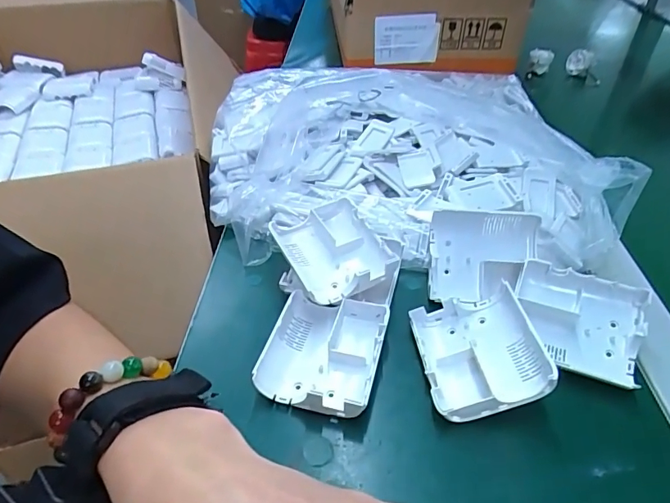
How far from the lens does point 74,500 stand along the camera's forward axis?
0.186 metres

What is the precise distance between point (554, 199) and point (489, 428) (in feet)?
0.796

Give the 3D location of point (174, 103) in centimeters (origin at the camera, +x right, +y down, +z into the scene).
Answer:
(-28.2, -26.1, 82.8)

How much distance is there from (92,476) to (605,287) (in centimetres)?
31.4

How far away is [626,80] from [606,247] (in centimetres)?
106.7

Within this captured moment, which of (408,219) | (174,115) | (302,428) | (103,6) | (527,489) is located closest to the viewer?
(527,489)

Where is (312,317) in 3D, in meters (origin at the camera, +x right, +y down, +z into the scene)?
(-0.016, 0.046, 0.328)

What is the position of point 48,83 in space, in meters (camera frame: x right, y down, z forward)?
(-0.519, -0.304, 0.851)

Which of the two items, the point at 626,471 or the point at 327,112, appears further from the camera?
the point at 327,112

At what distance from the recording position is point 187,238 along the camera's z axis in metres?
0.412

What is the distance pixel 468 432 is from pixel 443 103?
1.264 ft

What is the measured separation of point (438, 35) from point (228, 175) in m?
0.393

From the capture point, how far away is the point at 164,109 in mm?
831

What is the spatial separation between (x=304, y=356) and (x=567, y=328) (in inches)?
6.92

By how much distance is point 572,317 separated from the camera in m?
0.313

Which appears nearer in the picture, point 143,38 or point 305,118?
point 305,118

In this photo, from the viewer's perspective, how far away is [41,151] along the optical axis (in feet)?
2.338

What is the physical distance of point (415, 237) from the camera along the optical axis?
37.3 cm

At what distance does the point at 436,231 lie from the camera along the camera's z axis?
36.0 cm

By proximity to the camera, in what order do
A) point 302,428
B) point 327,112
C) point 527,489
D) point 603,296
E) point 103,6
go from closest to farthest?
point 527,489 < point 302,428 < point 603,296 < point 327,112 < point 103,6

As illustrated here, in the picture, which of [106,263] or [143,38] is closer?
[106,263]

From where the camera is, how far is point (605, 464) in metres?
0.252

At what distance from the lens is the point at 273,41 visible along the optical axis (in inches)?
73.76
